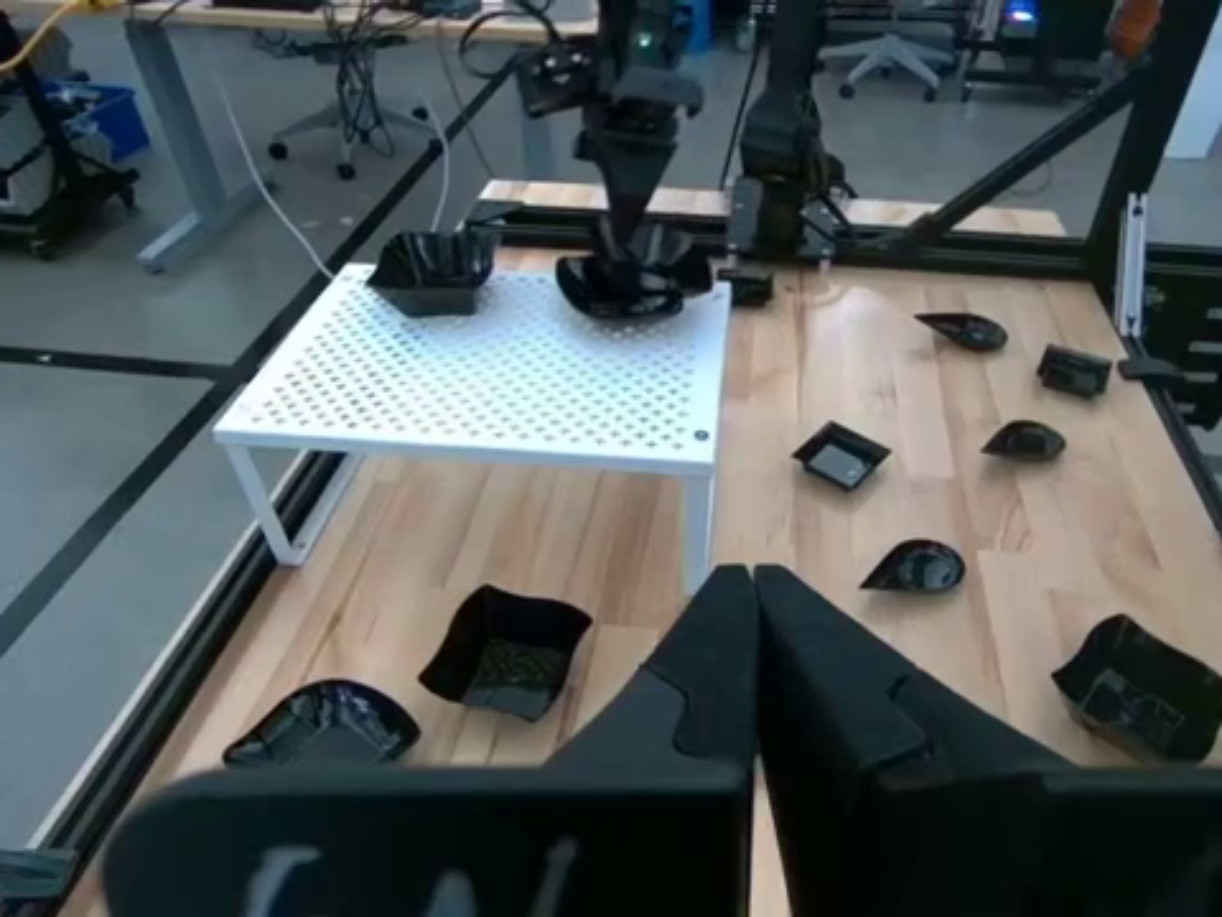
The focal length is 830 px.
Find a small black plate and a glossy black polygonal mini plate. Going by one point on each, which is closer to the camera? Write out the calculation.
Small black plate: at (841, 457), depth ≈ 70.0 cm
Glossy black polygonal mini plate: at (502, 661), depth ≈ 53.1 cm
Depths: 53.1 < 70.0
Closer: glossy black polygonal mini plate
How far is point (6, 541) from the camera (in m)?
1.74
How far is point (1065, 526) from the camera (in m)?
0.66
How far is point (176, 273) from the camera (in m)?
2.59
